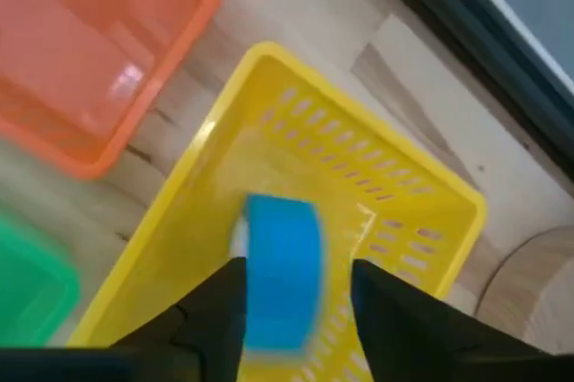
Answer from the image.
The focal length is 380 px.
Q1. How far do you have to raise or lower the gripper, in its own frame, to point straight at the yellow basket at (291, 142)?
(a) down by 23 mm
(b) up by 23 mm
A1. b

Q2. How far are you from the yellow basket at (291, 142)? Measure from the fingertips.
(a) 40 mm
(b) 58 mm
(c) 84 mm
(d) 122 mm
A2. c

